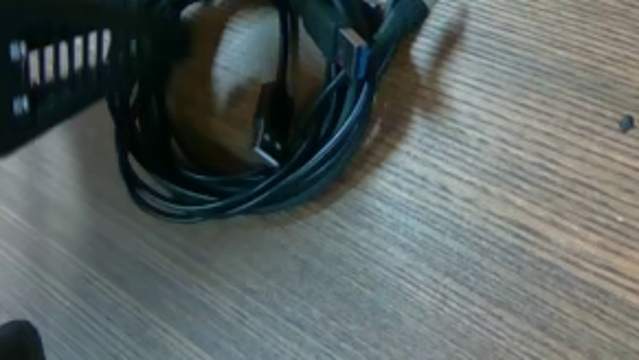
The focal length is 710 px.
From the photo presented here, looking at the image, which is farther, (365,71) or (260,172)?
(260,172)

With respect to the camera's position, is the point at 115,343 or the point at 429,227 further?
the point at 115,343

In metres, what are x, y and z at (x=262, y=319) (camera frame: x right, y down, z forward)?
(-0.019, 0.047, 0.254)

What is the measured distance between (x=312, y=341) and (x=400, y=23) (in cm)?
11.0

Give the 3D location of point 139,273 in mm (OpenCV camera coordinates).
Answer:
(-68, 35, 286)

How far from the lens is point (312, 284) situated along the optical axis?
0.247 m

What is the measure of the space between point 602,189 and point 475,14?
0.242ft

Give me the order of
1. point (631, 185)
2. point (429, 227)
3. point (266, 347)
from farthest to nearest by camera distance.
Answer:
point (266, 347)
point (429, 227)
point (631, 185)

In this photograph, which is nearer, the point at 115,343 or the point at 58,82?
the point at 58,82

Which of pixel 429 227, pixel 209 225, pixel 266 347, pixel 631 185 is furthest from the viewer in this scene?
pixel 209 225

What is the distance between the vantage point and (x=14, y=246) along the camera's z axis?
1.057ft

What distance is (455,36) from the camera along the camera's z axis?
23.9 cm

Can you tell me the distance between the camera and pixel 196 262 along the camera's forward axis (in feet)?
0.896

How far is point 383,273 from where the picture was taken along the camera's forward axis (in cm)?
23.6

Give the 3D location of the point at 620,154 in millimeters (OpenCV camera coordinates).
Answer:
(90, -7, 205)

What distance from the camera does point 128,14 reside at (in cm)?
24.8

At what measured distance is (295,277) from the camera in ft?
0.825

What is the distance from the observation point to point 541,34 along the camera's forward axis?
8.82 inches

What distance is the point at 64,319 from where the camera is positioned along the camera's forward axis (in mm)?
299

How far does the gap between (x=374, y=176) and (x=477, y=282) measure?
5.0 centimetres

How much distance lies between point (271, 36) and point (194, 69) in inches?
1.47

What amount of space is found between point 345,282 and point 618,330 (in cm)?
8.7

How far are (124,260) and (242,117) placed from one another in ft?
0.241
